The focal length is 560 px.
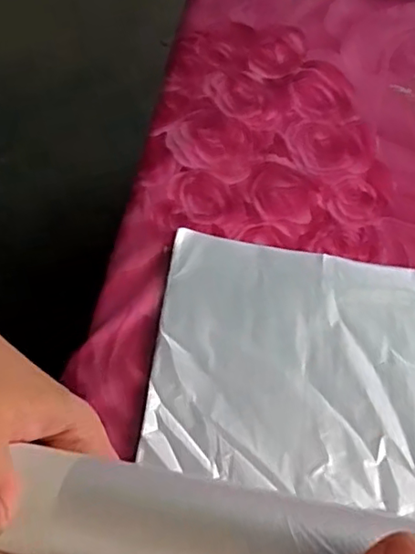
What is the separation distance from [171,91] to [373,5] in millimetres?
229

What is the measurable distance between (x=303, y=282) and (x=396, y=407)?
10.3cm

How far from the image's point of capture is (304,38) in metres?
0.519

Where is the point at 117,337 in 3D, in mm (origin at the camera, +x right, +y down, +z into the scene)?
(-62, 40, 397)

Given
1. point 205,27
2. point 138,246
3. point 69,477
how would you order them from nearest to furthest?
point 69,477 → point 138,246 → point 205,27

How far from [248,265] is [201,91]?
18.2cm

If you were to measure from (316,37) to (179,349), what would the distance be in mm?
331

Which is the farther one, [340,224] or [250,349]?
[340,224]

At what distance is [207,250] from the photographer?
1.375ft

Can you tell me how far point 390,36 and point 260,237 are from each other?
0.860ft

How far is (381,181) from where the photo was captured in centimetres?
45.8

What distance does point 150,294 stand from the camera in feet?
1.346

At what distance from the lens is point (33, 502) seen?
229mm

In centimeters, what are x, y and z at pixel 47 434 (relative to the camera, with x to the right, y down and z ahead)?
(-6.9, 6.7, 25.2)

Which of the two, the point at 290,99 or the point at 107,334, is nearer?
the point at 107,334

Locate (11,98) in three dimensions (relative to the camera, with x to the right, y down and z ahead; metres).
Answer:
(-0.454, -0.416, 1.276)

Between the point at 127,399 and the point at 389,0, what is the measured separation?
0.461 m

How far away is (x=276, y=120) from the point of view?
0.482 meters

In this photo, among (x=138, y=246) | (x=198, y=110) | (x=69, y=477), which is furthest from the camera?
(x=198, y=110)

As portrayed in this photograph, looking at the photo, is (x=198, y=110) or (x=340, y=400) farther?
(x=198, y=110)

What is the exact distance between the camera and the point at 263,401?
0.375 m

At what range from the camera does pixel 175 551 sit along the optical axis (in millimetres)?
214

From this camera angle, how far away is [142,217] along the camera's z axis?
17.46 inches
